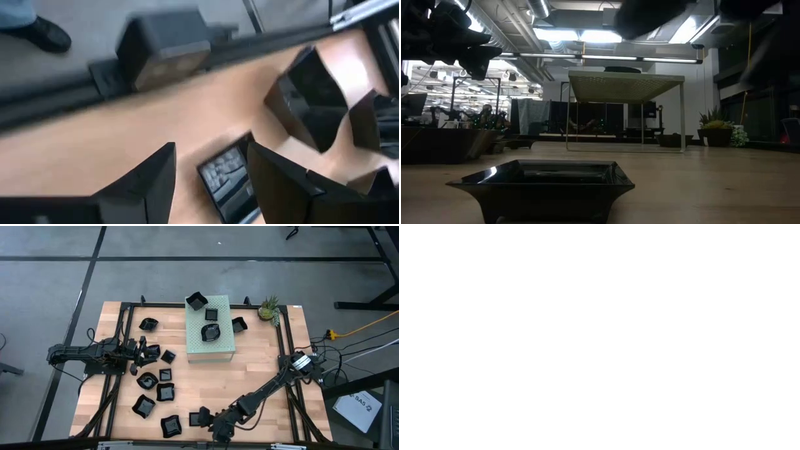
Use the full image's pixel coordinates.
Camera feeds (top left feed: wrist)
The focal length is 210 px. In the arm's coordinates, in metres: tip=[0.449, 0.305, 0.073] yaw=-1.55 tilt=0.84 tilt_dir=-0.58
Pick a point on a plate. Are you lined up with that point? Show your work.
Plate: at (227, 184)
Going straight down, the gripper lands at: (160, 163)
Gap right in the image ~ 0.057 m
Gap up in the image ~ -0.014 m
Image right, in the arm's axes = (cos(yaw), sin(yaw)) = (cos(-1.55), sin(-1.55)) = (0.021, -1.000)
Image up, in the arm's axes = (-sin(yaw), cos(yaw)) = (1.000, 0.021)
Move = gap right * image right + gap up * image up = 0.057 * (0.021, -1.000) + (-0.014) * (1.000, 0.021) = (-0.013, -0.057) m
Goal = tip + move = (0.449, 0.305) + (-0.013, -0.057) = (0.436, 0.248) m
Length of the move = sqrt((-0.013)**2 + (-0.057)**2) = 0.058 m
Lined up (within 0.02 m)? 0.058 >= 0.02, so no
